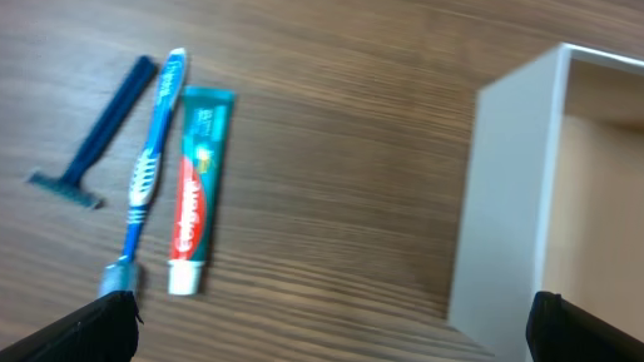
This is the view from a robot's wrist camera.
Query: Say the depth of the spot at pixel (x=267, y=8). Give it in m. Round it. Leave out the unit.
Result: 0.31
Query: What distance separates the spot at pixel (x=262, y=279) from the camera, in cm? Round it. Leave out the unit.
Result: 29
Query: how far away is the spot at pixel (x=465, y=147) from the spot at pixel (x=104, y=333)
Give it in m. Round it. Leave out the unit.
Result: 0.29
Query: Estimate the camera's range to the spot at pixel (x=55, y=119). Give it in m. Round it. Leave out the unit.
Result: 0.29
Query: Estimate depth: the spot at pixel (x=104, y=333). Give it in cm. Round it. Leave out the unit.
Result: 8
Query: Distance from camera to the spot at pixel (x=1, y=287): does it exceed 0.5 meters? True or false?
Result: false
